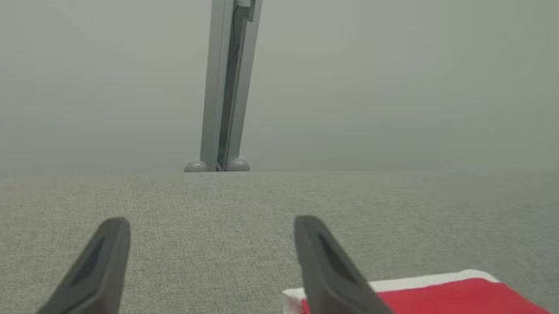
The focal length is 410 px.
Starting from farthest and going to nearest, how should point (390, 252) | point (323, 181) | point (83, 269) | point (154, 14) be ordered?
1. point (154, 14)
2. point (323, 181)
3. point (390, 252)
4. point (83, 269)

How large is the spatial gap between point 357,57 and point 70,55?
44.6 cm

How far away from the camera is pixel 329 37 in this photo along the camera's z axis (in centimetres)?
68.6

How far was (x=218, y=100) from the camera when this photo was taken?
2.218 feet

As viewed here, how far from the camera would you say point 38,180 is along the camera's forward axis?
350mm

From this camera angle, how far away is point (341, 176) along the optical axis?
0.45 m

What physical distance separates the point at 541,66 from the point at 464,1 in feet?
0.70

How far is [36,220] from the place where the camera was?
11.38 inches

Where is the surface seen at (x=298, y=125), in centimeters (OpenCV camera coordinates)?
(3.1, -5.4, 74.2)

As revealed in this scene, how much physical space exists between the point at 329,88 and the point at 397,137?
0.17 m

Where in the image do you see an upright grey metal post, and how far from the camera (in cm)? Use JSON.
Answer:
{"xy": [235, 21], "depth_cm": 63.8}

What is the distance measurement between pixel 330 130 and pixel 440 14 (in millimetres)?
245

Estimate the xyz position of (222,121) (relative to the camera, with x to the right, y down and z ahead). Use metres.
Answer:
(-0.097, -0.061, 0.705)

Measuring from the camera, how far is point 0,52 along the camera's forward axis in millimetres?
540

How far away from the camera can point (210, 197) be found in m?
0.36

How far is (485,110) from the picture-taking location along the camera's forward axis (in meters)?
0.83

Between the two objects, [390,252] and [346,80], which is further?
[346,80]

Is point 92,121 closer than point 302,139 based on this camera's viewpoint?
Yes
